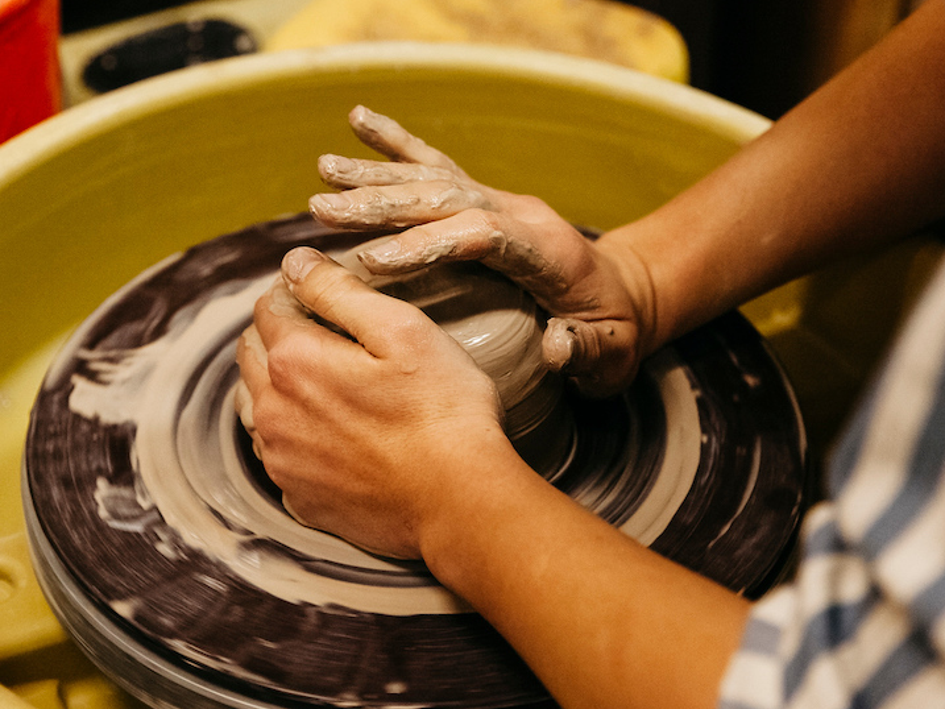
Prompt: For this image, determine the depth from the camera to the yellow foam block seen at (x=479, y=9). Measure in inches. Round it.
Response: 30 in

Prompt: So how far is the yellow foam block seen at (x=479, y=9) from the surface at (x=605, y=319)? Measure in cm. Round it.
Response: 31 cm

